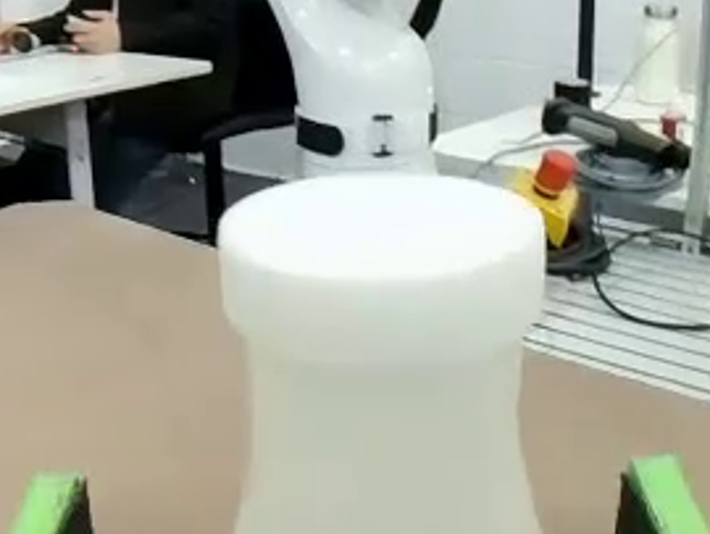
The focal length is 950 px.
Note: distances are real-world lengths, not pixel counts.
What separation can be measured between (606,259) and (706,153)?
152mm

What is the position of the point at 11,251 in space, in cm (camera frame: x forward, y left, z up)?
(63.2, 23.8, 1.0)

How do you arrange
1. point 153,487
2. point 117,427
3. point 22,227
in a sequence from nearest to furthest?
1. point 153,487
2. point 117,427
3. point 22,227

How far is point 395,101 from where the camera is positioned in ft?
2.382

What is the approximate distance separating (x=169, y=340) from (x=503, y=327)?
37.7 centimetres

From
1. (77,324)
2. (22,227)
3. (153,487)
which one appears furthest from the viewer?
(22,227)

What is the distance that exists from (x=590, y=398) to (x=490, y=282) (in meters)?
0.311

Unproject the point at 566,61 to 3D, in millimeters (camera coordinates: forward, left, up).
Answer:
(2762, -636, 611)

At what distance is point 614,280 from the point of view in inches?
35.66

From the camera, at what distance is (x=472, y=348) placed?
136 mm

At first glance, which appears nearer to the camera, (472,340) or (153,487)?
(472,340)

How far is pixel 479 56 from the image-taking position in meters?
2.934

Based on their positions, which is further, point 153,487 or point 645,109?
point 645,109

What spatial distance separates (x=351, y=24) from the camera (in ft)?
2.356

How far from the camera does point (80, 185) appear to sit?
185.8 centimetres

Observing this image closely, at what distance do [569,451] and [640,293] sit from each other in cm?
52.5

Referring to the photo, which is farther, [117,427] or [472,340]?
[117,427]

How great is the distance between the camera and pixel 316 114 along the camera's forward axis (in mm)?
736

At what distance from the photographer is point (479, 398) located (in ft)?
0.467

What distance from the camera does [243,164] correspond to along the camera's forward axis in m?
3.729

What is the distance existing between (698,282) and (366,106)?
1.290ft

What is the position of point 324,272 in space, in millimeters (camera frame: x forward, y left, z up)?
(132, 4, -1)

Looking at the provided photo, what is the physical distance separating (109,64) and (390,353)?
1.989 meters
